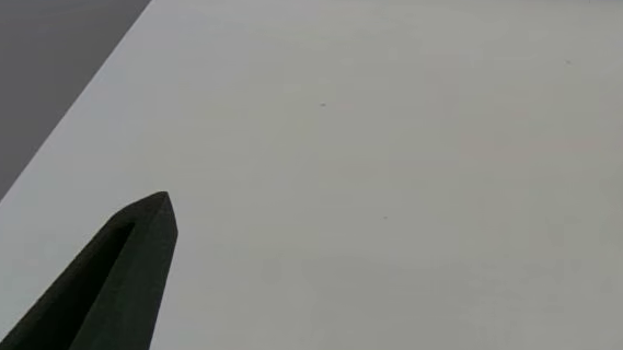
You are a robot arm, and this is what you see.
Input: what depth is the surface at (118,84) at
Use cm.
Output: 54.7 centimeters
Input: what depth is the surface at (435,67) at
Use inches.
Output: 22.6 inches
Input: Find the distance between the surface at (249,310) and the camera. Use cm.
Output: 36.4 centimeters
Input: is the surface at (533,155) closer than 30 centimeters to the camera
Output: no
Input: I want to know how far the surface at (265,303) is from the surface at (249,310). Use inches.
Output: 0.4 inches
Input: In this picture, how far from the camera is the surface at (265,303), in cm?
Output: 36.8 centimeters
